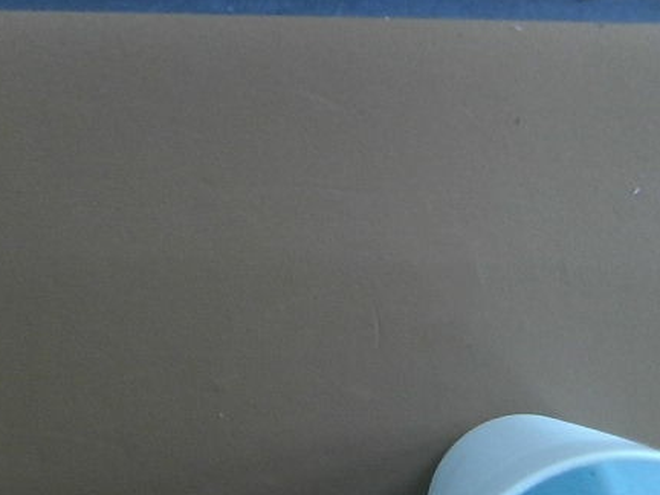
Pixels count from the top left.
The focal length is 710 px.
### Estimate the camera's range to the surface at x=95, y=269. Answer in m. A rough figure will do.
0.22

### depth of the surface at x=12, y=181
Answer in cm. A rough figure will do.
22

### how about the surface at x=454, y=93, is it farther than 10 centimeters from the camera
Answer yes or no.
yes

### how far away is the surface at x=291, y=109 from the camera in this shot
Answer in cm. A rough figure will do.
22

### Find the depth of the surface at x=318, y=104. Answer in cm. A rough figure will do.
22

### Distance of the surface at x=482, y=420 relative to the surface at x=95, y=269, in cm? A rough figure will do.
13

